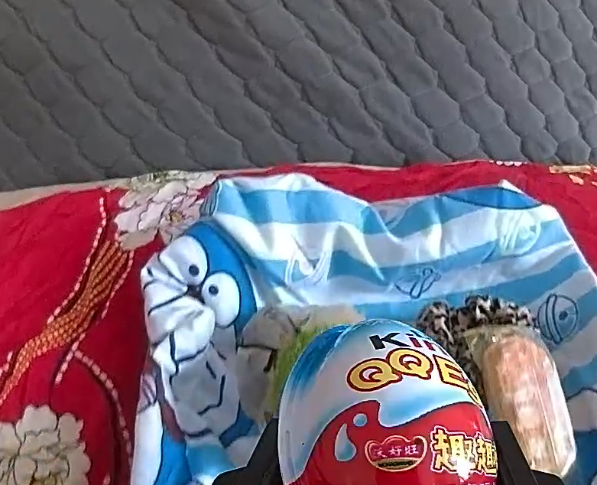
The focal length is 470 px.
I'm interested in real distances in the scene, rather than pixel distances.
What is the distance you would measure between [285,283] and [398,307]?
3.32 inches

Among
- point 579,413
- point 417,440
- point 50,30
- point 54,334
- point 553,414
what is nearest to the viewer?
point 417,440

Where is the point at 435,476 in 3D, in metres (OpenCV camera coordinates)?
(0.024, 0.042, 0.075)

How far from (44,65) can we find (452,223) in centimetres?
47.1

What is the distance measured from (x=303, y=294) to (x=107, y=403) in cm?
14.7

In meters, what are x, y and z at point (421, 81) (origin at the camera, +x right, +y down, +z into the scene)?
(0.141, -0.199, 0.538)

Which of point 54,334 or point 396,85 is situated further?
point 396,85

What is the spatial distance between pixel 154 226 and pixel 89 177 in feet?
0.606

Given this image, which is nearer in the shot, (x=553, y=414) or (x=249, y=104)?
(x=553, y=414)

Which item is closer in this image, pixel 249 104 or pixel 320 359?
pixel 320 359

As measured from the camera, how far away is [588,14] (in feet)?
1.673

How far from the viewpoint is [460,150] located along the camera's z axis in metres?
0.579

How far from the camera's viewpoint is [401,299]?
330 mm

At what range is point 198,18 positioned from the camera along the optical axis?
47.2 cm

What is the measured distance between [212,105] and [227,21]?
97 millimetres

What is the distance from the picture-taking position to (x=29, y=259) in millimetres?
358

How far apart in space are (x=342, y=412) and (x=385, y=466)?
14 millimetres

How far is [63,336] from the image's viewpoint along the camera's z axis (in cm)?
30.0

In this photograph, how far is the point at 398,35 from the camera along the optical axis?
0.510 meters

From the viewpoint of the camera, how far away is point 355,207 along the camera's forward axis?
32.3cm

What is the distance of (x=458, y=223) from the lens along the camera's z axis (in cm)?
30.6

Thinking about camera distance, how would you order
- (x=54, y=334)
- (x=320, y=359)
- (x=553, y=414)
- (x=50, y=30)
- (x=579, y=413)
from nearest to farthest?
(x=320, y=359) < (x=553, y=414) < (x=579, y=413) < (x=54, y=334) < (x=50, y=30)

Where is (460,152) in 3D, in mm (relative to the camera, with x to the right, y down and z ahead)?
(204, -120, 580)
